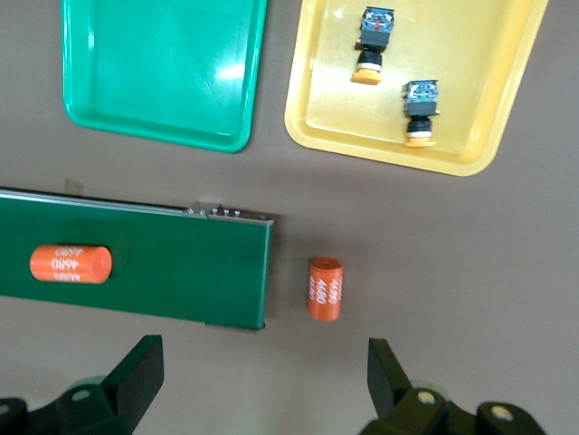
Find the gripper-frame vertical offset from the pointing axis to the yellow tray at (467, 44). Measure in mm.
240 millimetres up
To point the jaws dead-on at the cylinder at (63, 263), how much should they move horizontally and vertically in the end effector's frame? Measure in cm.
27.3 centimetres left / 2.7 centimetres down
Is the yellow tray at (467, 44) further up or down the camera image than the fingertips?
up
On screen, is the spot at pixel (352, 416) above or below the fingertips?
below
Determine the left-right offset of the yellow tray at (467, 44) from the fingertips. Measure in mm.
227 millimetres right
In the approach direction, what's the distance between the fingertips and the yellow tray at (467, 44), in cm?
28.6 centimetres
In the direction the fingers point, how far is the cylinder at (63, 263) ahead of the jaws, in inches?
10.8 inches
